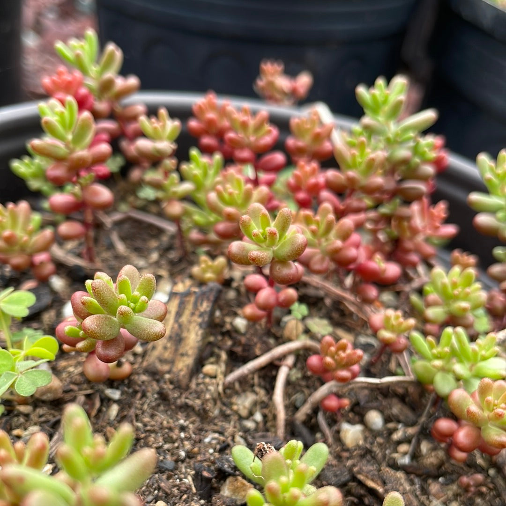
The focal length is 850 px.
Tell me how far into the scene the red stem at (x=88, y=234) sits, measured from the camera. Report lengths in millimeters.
302 millimeters
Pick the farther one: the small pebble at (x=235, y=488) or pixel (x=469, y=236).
Pixel (x=469, y=236)
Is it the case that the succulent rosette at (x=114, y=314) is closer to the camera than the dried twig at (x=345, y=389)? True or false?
True
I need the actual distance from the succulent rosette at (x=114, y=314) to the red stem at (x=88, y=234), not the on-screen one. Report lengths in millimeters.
85 millimeters
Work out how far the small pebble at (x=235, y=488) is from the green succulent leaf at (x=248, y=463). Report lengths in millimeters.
23 millimeters
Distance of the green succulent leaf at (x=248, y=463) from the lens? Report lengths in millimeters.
221 millimeters
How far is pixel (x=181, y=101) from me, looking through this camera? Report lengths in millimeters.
358 millimeters
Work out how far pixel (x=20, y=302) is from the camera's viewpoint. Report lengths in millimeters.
257 millimeters
